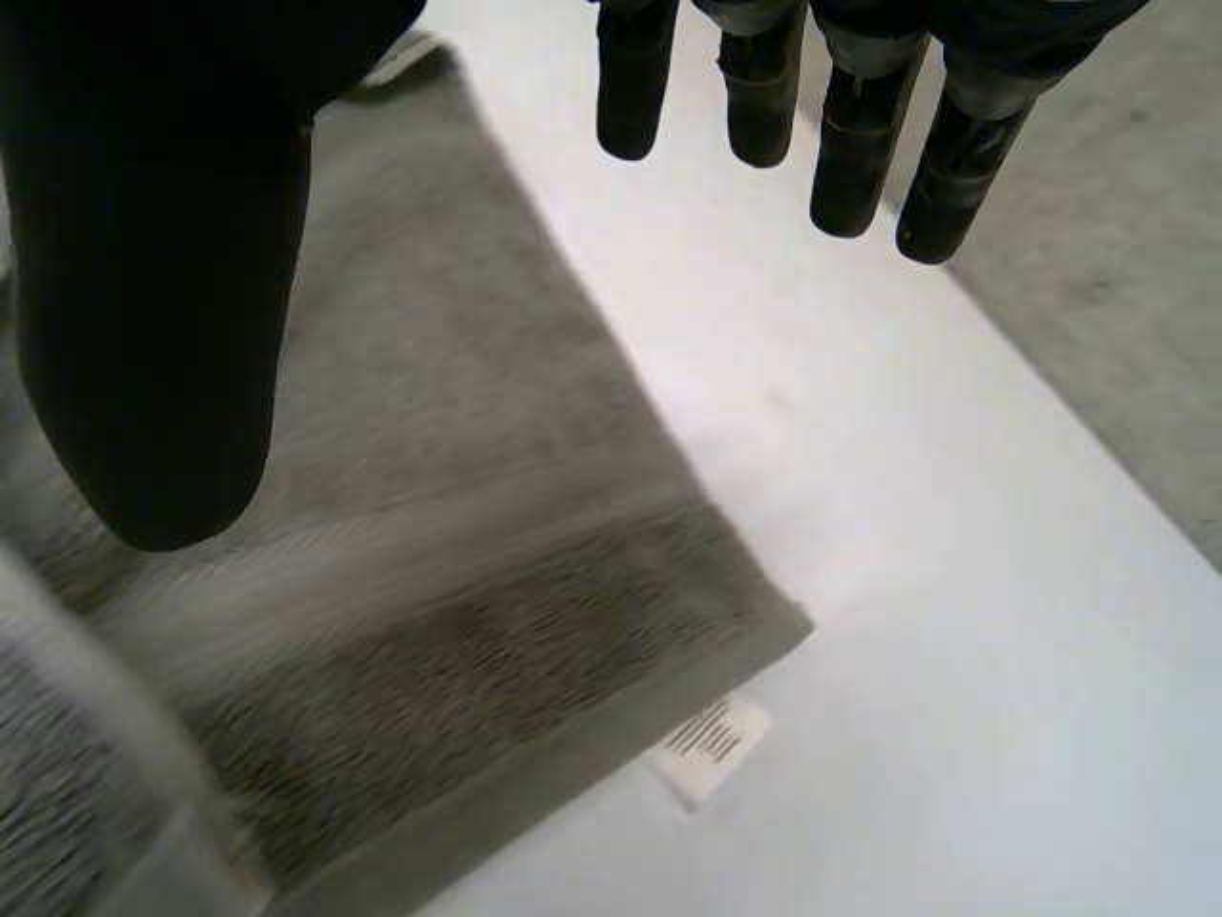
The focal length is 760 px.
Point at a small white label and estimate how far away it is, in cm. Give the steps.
Location: (701, 753)
Opposite edges: (688, 721), (734, 766)
Size in pixels = sqrt((734 - 688)^2 + (766 - 721)^2) = 64 px
Actual size: about 2.2 cm
Distance from the camera = focal length * actual size / size in pixels = 760 * 2.2 / 64 = 26.1 cm
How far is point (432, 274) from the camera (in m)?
0.319
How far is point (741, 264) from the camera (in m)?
0.466
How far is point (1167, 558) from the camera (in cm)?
52.8
